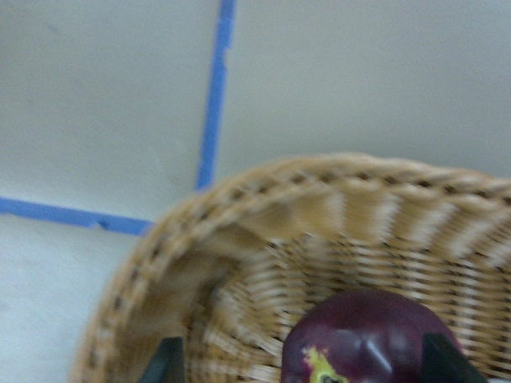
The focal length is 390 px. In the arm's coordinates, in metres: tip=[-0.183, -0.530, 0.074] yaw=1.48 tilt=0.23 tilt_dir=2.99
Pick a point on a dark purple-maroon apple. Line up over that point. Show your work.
Dark purple-maroon apple: at (352, 353)
Where the gripper would land: (298, 340)
Gap right in the picture ≈ 0.020 m
Gap up in the picture ≈ -0.002 m
Picture right, in the arm's axes = (cos(yaw), sin(yaw)) = (cos(1.48), sin(1.48)) = (0.091, 0.996)
Picture up, in the arm's axes = (-sin(yaw), cos(yaw)) = (-0.996, 0.091)
Move = gap right × picture right + gap up × picture up = 0.020 × (0.091, 0.996) + (-0.002) × (-0.996, 0.091) = (0.004, 0.020) m
New position = tip + move = (-0.183, -0.530) + (0.004, 0.020) = (-0.179, -0.510) m
Distance to move = √(0.004² + 0.020²) = 0.02040 m
Lined up before moving (within 0.02 m)? 0.02040 ≥ 0.02, so no
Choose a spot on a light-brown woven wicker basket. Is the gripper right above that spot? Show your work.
Light-brown woven wicker basket: at (230, 269)
Where the gripper would land: (298, 340)
Gap right in the picture ≈ -0.034 m
Gap up in the picture ≈ 0.028 m
Picture right, in the arm's axes = (cos(yaw), sin(yaw)) = (cos(1.48), sin(1.48)) = (0.091, 0.996)
Picture up, in the arm's axes = (-sin(yaw), cos(yaw)) = (-0.996, 0.091)
Move = gap right × picture right + gap up × picture up = -0.034 × (0.091, 0.996) + 0.028 × (-0.996, 0.091) = (-0.031, -0.031) m
New position = tip + move = (-0.183, -0.530) + (-0.031, -0.031) = (-0.214, -0.561) m
Distance to move = √((-0.031)² + (-0.031)²) = 0.044 m
Lined up (within 0.02 m)? 0.044 ≥ 0.02, so no
